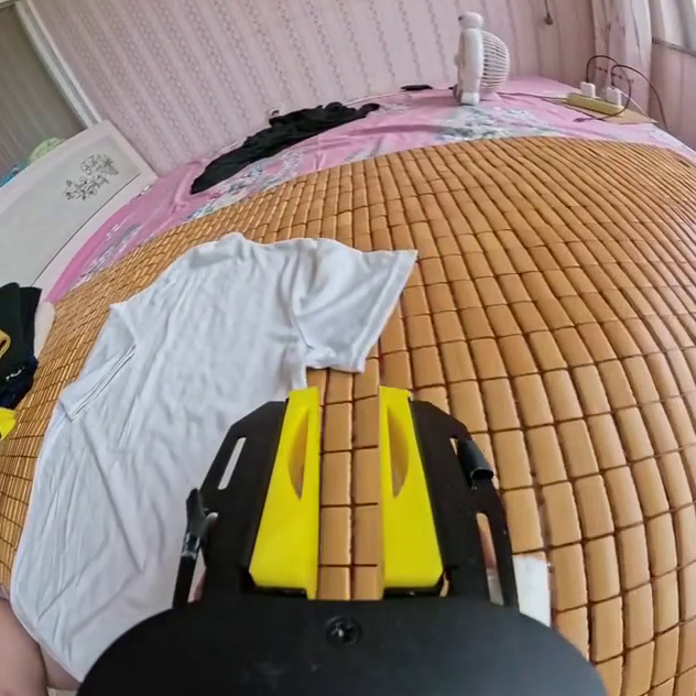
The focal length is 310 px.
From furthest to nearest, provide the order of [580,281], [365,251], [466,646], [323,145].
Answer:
[323,145] → [365,251] → [580,281] → [466,646]

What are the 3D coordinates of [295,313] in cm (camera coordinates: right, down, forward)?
(-5.9, -4.0, 34.8)

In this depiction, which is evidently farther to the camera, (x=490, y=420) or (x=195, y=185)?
(x=195, y=185)

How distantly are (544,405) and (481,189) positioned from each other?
365 millimetres

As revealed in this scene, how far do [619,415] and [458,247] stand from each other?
25.1 cm

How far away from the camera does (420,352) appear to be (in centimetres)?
26.7

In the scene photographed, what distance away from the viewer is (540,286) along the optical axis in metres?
0.28

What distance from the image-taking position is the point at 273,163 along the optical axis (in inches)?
33.19

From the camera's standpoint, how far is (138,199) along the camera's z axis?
1.40 meters

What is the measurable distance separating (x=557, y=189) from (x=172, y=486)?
635mm

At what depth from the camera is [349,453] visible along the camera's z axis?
228mm

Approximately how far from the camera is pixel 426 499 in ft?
0.23

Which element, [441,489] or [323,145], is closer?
[441,489]

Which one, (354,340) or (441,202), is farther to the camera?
(441,202)

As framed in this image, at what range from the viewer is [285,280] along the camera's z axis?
0.40m

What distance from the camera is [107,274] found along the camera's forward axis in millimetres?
766

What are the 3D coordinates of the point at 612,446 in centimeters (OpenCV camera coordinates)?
(19.4, 6.4, 16.8)

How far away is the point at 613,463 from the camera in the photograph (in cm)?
16.1

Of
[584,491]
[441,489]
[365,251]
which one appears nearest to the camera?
[441,489]

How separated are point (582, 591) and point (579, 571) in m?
0.01

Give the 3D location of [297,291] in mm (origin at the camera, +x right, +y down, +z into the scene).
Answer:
(-60, -69, 371)

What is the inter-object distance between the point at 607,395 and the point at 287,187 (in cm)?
68.3

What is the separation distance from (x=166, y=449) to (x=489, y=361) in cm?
32.6
